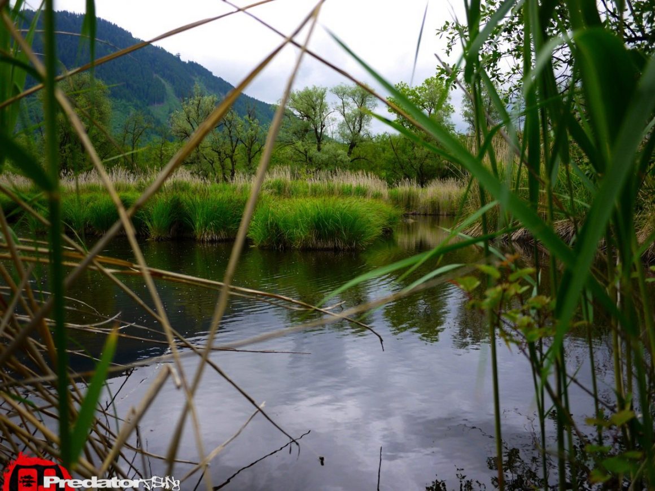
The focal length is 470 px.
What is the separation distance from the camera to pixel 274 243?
7.20 metres

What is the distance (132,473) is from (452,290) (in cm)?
281

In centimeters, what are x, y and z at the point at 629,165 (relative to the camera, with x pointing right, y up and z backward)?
(21, 6, -33)

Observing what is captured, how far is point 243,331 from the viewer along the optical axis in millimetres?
2580

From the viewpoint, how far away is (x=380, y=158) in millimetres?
35344

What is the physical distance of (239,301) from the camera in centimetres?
336

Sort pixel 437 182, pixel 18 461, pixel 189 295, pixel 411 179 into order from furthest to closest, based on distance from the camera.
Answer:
pixel 411 179 > pixel 437 182 > pixel 189 295 > pixel 18 461

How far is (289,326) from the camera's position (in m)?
2.63

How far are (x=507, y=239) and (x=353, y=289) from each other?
374 centimetres

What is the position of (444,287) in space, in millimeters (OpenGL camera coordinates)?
(905, -325, -3650)

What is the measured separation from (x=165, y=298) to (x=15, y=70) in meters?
2.84

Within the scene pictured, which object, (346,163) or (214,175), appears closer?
(214,175)

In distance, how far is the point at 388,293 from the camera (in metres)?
3.40

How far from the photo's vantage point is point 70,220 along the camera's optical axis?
9.06 m

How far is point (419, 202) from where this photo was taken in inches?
627

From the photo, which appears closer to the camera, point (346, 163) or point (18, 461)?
point (18, 461)

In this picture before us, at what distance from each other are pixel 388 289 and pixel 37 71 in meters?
3.26

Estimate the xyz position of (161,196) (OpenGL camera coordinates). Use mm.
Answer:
(-3111, 917, -8875)

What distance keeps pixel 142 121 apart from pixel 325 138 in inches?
566

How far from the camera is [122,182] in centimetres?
1220

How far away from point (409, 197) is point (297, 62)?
16046 mm

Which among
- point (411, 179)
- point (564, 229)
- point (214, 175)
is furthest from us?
point (411, 179)
